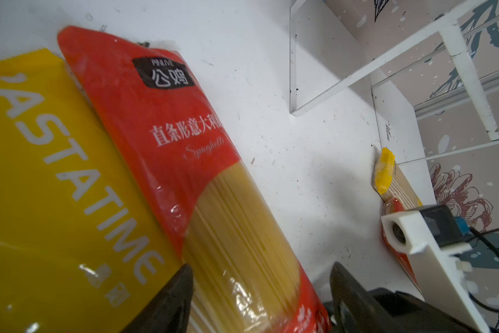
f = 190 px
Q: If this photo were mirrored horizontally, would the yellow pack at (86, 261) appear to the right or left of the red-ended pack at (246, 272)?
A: right
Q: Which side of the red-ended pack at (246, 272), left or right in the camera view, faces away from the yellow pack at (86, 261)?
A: right
